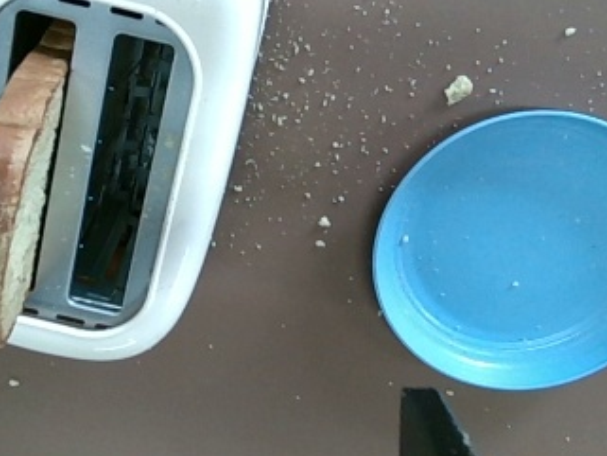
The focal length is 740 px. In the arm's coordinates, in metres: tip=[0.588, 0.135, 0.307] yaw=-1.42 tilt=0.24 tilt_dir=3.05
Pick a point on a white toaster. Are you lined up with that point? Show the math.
White toaster: pixel (101, 108)
Going straight down, the gripper lands at: (230, 153)
Offset right in the picture ≈ -0.053 m
Offset up in the picture ≈ 0.021 m
Picture right, in the arm's axes = (cos(yaw), sin(yaw)) = (cos(-1.42), sin(-1.42)) = (0.150, -0.989)
Picture up, in the arm's axes = (-sin(yaw), cos(yaw)) = (0.989, 0.150)
Move = offset right · picture right + offset up · picture up = -0.053 · (0.150, -0.989) + 0.021 · (0.989, 0.150) = (0.013, 0.056) m
New position = tip + move = (0.588, 0.135) + (0.013, 0.056) = (0.601, 0.191) m
Length of the move = √(0.013² + 0.056²) = 0.057 m
Lined up (within 0.02 m)? 0.057 ≥ 0.02, so no
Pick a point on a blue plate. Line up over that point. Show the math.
Blue plate: pixel (534, 248)
Going straight down, the gripper lands at: (230, 153)
Offset right in the picture ≈ 0.190 m
Offset up in the picture ≈ -0.122 m
Picture right, in the arm's axes = (cos(yaw), sin(yaw)) = (cos(-1.42), sin(-1.42)) = (0.150, -0.989)
Picture up, in the arm's axes = (-sin(yaw), cos(yaw)) = (0.989, 0.150)
Move = offset right · picture right + offset up · picture up = 0.190 · (0.150, -0.989) + (-0.122) · (0.989, 0.150) = (-0.092, -0.206) m
New position = tip + move = (0.588, 0.135) + (-0.092, -0.206) = (0.496, -0.071) m
Length of the move = √((-0.092)² + (-0.206)²) = 0.226 m
Lined up to begin with (within 0.02 m)? 0.226 ≥ 0.02, so no
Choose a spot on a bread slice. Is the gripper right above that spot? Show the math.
Bread slice: pixel (6, 205)
Going straight down, the gripper lands at: (230, 153)
Offset right in the picture ≈ -0.070 m
Offset up in the picture ≈ 0.010 m (as if seen from straight overhead; perspective puts the point's pixel below the landing spot)
Picture right, in the arm's axes = (cos(yaw), sin(yaw)) = (cos(-1.42), sin(-1.42)) = (0.150, -0.989)
Picture up, in the arm's axes = (-sin(yaw), cos(yaw)) = (0.989, 0.150)
Move = offset right · picture right + offset up · picture up = -0.070 · (0.150, -0.989) + 0.010 · (0.989, 0.150) = (-0.001, 0.071) m
New position = tip + move = (0.588, 0.135) + (-0.001, 0.071) = (0.587, 0.206) m
Length of the move = √((-0.001)² + 0.071²) = 0.071 m
Lined up (within 0.02 m)? 0.071 ≥ 0.02, so no
